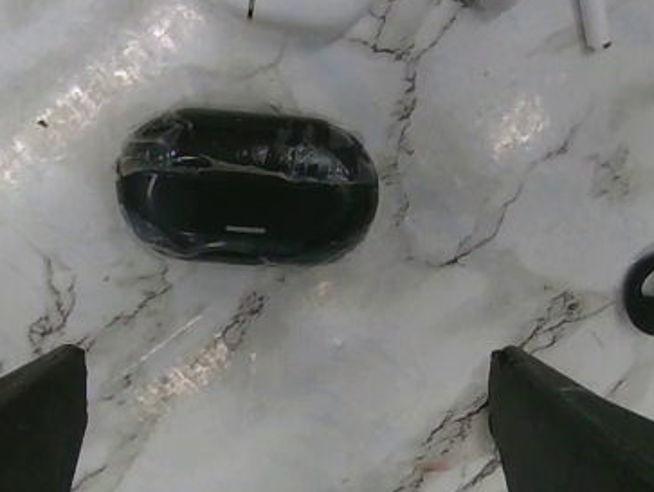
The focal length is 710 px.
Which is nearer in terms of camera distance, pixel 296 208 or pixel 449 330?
pixel 296 208

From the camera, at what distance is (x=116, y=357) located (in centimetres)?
21.0

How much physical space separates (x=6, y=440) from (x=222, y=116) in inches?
3.74

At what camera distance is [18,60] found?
18.4 cm

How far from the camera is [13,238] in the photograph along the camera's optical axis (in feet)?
0.648

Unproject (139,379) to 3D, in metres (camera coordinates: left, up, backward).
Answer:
(0.057, -0.041, -0.212)

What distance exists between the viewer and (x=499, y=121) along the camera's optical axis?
0.652ft

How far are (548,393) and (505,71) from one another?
110mm

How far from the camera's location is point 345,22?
0.173m

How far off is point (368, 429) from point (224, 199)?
0.309 feet

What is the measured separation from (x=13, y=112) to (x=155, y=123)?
4.4 centimetres

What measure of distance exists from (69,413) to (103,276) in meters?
0.072

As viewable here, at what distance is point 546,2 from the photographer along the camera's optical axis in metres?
0.191

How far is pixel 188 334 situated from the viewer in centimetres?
20.9

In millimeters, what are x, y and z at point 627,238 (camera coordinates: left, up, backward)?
(-90, 2, -211)

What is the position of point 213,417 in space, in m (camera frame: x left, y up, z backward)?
(0.035, -0.053, -0.218)

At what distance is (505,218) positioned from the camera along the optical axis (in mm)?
207

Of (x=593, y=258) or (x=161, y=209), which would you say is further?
(x=593, y=258)

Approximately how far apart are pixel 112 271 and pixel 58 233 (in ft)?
0.060

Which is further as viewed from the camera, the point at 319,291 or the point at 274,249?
the point at 319,291

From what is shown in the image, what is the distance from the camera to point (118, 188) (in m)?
0.177
